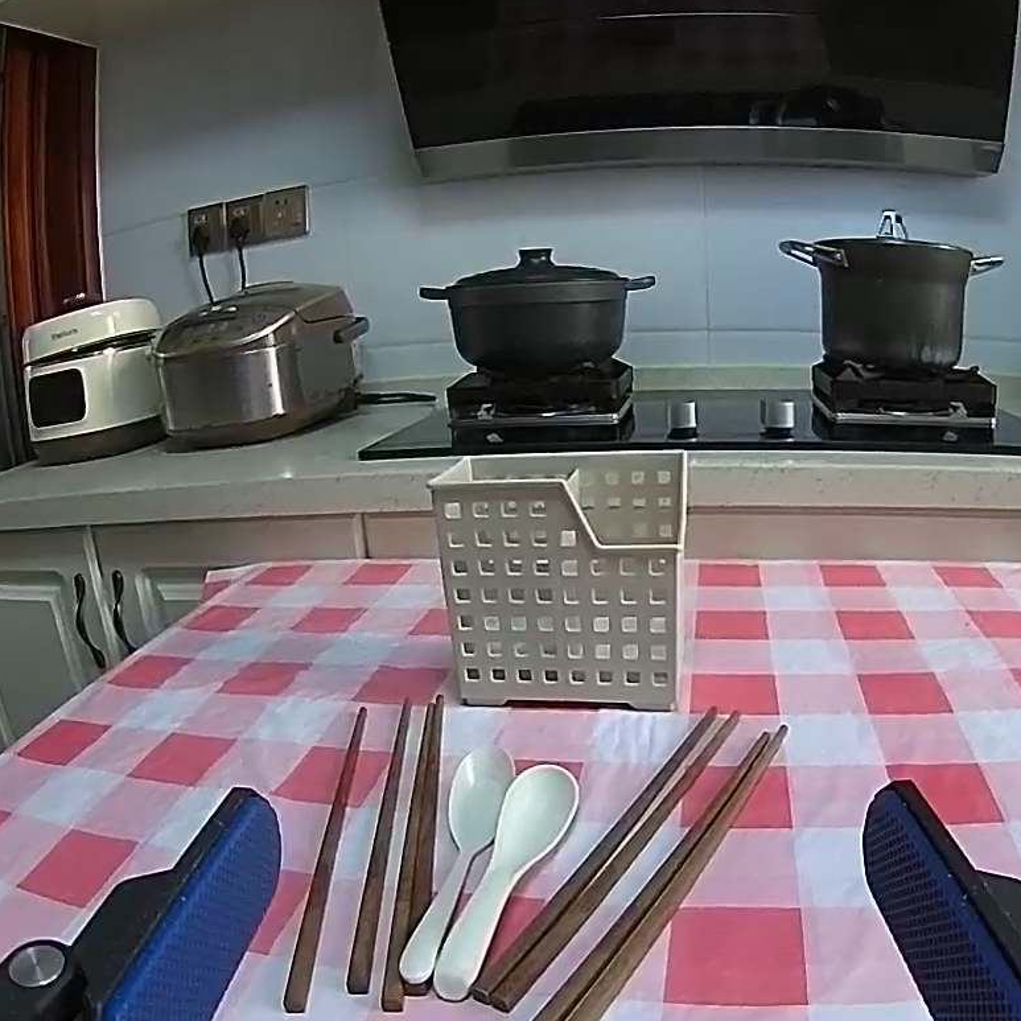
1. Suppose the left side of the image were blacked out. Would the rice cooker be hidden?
Yes
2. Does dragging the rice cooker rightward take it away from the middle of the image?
No
